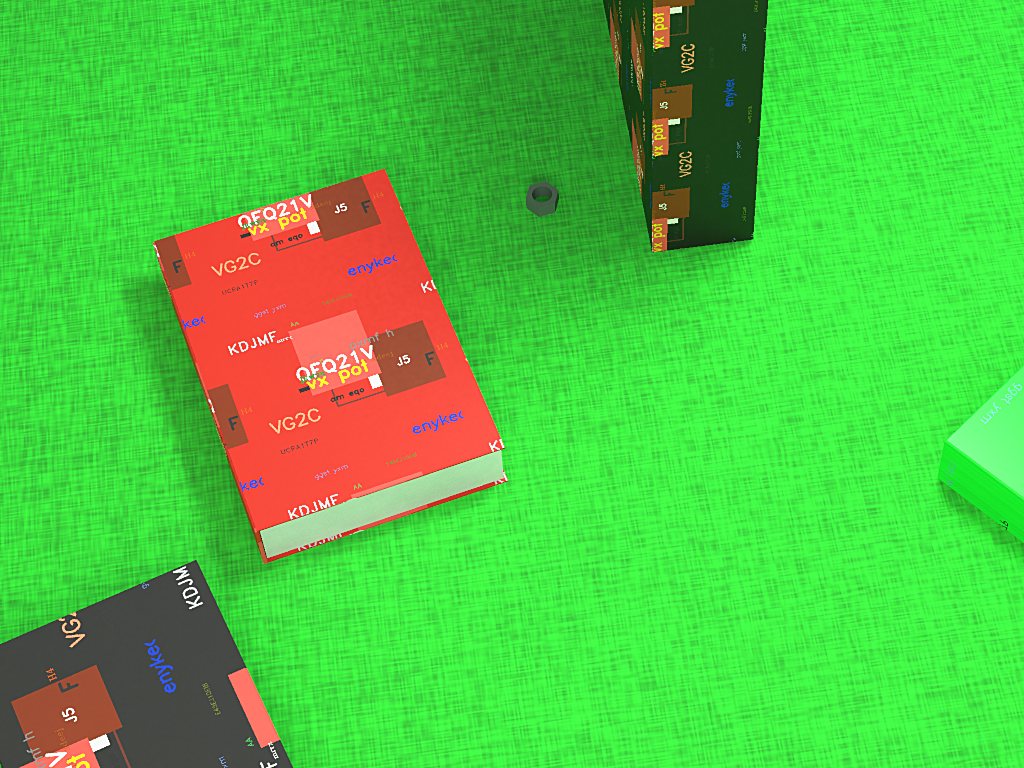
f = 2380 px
Question: Using depth, how far is the book seen at (329, 365) from the surface at (242, 390) in centimetres?
Answer: 5

Question: The book seen at (329, 365) — depth in centimetres?
Answer: 120

Question: Depth estimate for the nut seen at (542, 191), please. Use centimetres.
Answer: 129

Question: How far does the surface at (709, 27) sit from the surface at (15, 285) in centimetres?
Answer: 41

Question: How far from the camera would you say the surface at (254, 344) is in centimetres?
Answer: 121

Question: Estimate depth: the surface at (709, 27). Use centimetres.
Answer: 112

